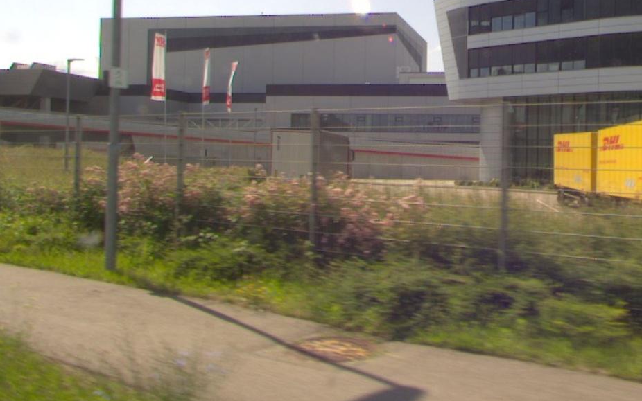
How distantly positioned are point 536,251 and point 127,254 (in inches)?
215

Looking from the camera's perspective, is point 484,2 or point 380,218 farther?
point 484,2

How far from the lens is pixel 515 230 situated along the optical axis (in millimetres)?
6957

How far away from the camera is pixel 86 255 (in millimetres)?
10022

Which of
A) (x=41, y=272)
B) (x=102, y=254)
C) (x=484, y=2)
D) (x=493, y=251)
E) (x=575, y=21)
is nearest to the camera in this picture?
(x=493, y=251)

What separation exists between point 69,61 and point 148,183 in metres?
20.5

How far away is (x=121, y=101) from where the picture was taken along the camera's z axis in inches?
361

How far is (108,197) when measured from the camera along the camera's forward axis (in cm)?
1132

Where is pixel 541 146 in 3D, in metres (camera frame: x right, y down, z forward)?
(2.13, -0.49, 6.34)

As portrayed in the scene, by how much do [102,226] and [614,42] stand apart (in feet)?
169

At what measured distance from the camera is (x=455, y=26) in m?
65.7

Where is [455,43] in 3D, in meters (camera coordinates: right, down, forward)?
(13.37, -14.96, 65.73)

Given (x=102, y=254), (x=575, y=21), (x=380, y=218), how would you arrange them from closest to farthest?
(x=380, y=218) → (x=102, y=254) → (x=575, y=21)

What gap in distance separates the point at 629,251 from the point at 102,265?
258 inches

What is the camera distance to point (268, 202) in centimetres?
892

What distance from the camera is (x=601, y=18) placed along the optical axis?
176 feet

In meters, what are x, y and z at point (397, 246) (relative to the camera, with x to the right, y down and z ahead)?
(0.85, 0.48, 7.49)

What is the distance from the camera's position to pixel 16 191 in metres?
13.3

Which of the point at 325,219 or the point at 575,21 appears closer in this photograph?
the point at 325,219

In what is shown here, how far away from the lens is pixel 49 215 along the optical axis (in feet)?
38.7

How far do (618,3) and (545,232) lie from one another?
5331cm

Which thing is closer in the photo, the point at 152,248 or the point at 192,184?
the point at 152,248

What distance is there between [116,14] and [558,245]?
20.3ft
